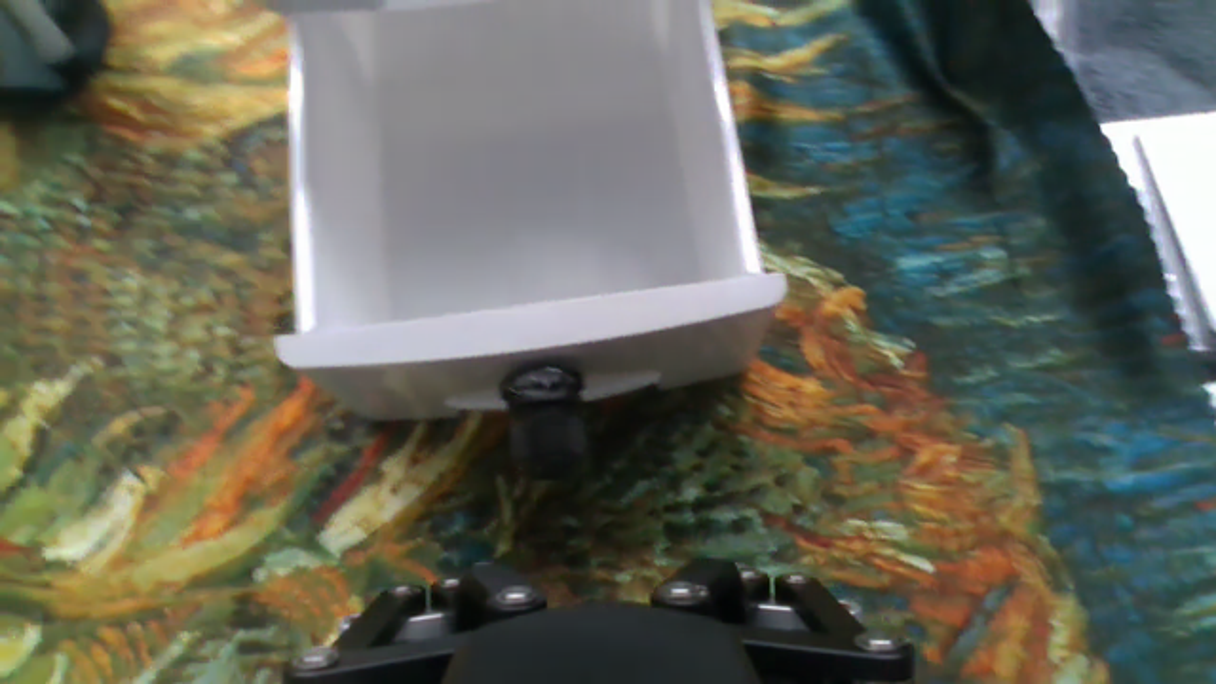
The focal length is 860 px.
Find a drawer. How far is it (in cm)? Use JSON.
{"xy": [513, 171], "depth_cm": 39.8}
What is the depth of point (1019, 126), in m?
0.391
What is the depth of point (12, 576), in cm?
34.4
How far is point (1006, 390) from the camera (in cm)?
36.4
